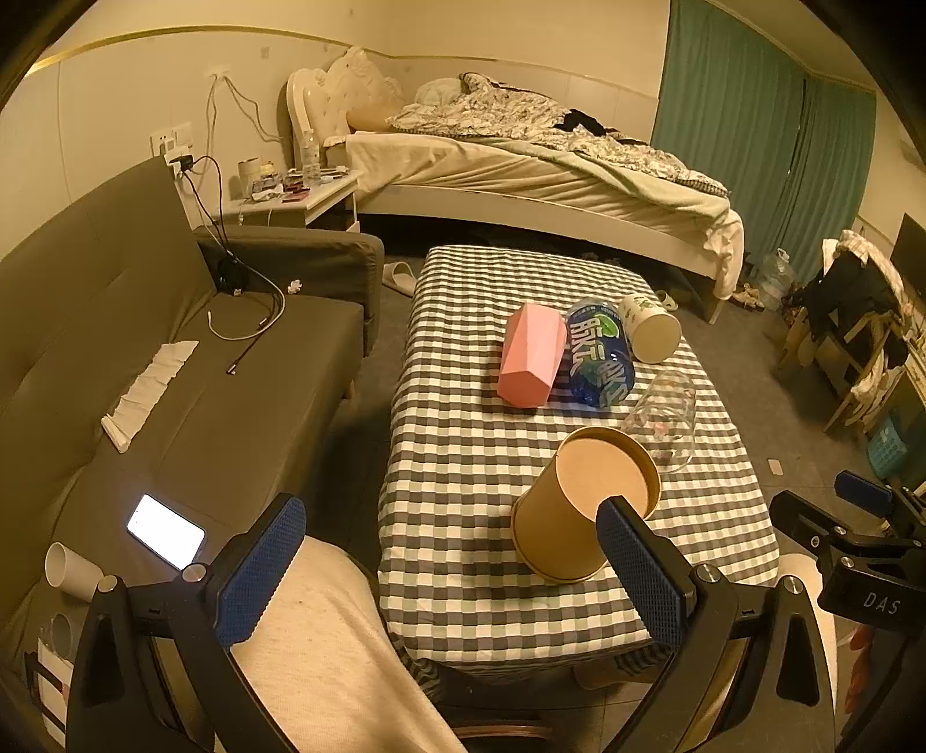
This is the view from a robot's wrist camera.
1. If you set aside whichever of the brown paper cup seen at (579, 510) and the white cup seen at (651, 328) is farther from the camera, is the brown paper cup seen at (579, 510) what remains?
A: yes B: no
A
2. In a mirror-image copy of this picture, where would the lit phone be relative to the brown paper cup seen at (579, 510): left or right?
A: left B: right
B
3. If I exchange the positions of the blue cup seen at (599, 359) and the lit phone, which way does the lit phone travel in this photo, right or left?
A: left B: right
B
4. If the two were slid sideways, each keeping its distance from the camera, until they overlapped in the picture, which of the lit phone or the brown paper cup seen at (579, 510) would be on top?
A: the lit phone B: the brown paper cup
B
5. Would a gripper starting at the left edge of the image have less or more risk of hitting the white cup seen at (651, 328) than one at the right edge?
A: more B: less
B
